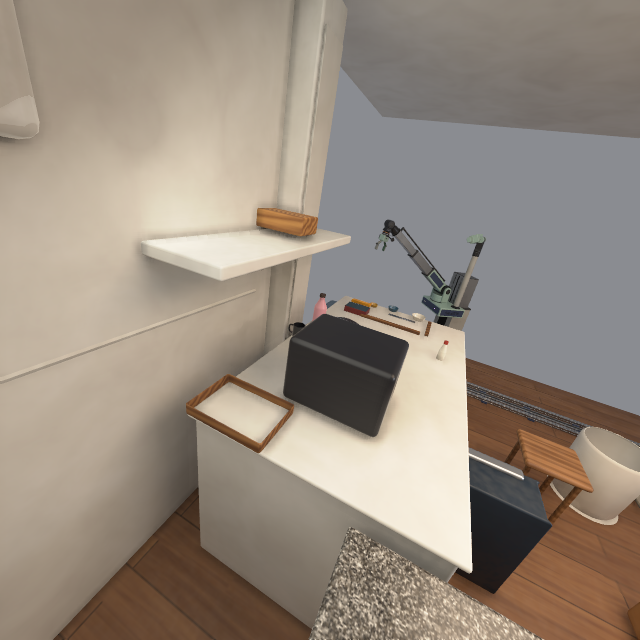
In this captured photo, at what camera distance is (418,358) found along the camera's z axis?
1.768 meters

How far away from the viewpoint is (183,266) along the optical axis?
0.916m

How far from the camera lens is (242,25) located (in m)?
1.055

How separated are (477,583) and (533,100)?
10.990 feet

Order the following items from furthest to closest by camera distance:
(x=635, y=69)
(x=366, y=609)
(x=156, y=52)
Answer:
(x=635, y=69), (x=156, y=52), (x=366, y=609)

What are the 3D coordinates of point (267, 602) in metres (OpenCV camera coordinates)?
(-0.250, 1.346, 1.356)

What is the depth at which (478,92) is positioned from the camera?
2.284m

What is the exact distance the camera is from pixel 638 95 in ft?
6.195

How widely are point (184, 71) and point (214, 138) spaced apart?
209mm

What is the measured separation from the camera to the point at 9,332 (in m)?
0.729

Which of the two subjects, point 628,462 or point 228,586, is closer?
point 228,586

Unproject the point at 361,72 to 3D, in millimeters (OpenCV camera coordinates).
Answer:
(335, -1999, 2297)

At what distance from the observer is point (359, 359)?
105.6 centimetres

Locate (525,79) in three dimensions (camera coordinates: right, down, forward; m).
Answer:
(1.402, -1.641, 1.941)

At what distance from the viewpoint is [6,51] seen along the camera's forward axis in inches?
21.29

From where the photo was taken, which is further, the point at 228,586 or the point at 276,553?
the point at 228,586

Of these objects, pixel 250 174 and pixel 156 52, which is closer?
pixel 156 52

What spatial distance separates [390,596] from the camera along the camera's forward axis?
0.723 metres

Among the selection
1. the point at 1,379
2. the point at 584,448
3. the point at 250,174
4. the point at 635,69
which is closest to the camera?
the point at 1,379

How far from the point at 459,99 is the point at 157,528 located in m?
3.843

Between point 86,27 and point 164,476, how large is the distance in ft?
5.617

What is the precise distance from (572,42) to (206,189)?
6.600 feet

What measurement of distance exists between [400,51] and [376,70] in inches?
15.79
